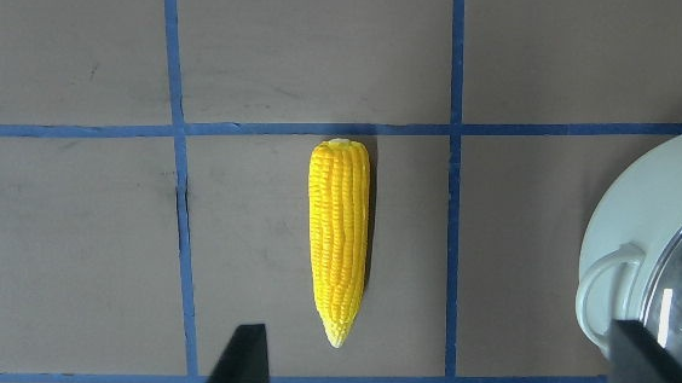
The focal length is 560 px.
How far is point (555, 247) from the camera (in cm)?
49.9
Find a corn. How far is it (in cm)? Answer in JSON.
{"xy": [340, 168], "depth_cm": 44.2}
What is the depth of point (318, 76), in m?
0.476
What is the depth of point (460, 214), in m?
0.495
